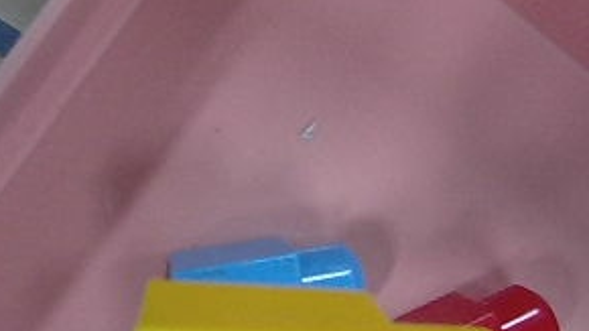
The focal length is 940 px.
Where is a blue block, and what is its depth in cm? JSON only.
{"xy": [258, 260], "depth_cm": 27.8}
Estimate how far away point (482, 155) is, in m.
0.315
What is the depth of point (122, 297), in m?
0.305
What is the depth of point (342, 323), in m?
0.133
